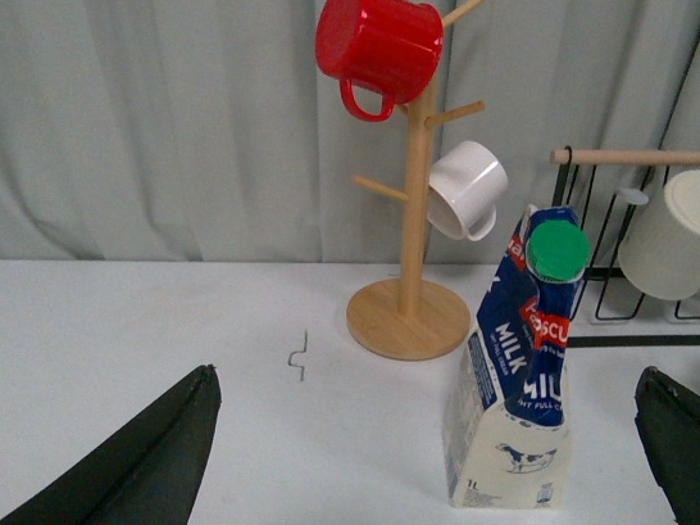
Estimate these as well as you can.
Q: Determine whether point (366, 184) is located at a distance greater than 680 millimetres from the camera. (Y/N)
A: N
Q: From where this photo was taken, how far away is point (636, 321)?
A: 52.0 centimetres
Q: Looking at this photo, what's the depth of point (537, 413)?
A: 26.1 centimetres
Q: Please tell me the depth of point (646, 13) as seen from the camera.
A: 42.8 centimetres
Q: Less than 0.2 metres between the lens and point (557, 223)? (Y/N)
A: N
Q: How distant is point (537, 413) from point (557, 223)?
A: 9.9 centimetres
